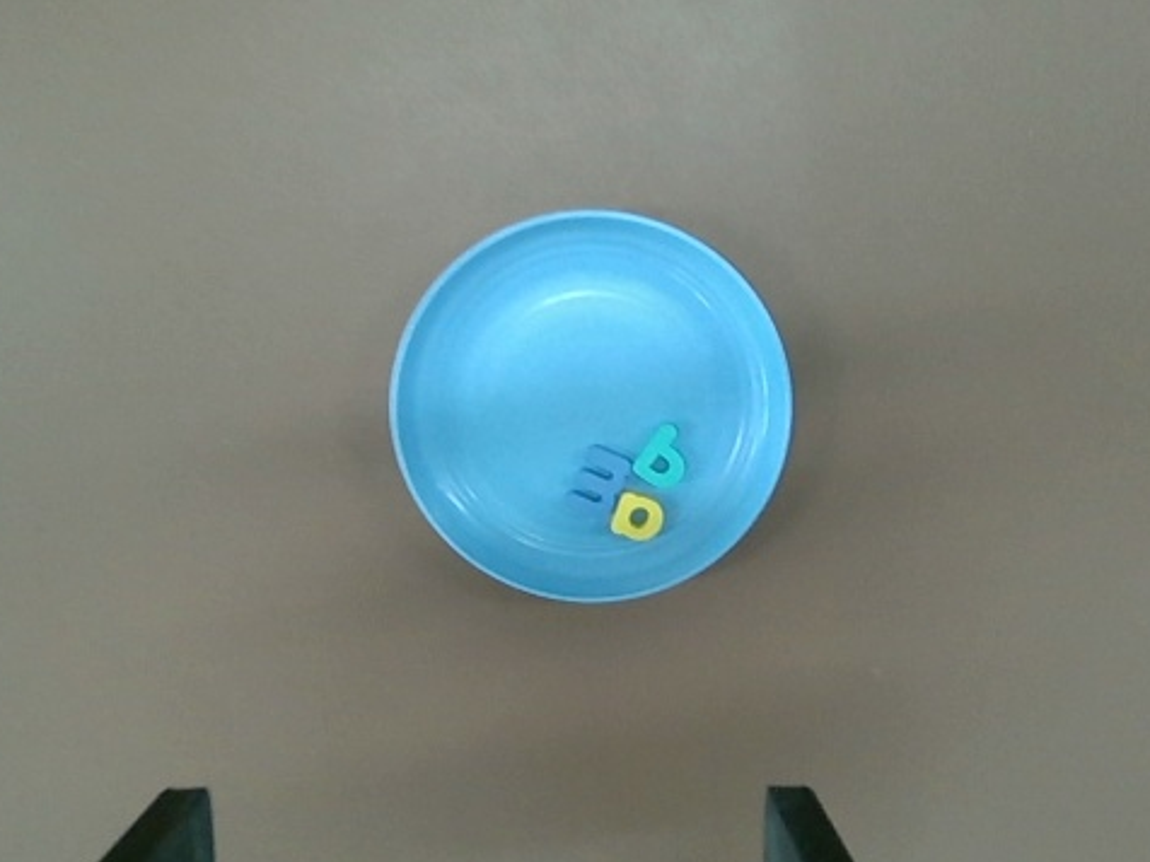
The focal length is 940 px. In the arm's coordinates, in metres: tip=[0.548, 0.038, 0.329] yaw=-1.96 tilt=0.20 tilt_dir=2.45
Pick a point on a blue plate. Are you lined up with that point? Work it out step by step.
Blue plate: pixel (520, 346)
Spot straight below the gripper: (568, 397)
Gap right in the image ≈ -0.024 m
Gap up in the image ≈ 0.026 m
Image right, in the arm's axes = (cos(yaw), sin(yaw)) = (cos(-1.96), sin(-1.96)) = (-0.379, -0.925)
Image up, in the arm's axes = (-sin(yaw), cos(yaw)) = (0.925, -0.379)
Move = gap right × image right + gap up × image up = -0.024 × (-0.379, -0.925) + 0.026 × (0.925, -0.379) = (0.033, 0.012) m
New position = tip + move = (0.548, 0.038) + (0.033, 0.012) = (0.581, 0.050) m
Distance to move = √(0.033² + 0.012²) = 0.035 m
Lined up (within 0.02 m)? 0.035 ≥ 0.02, so no
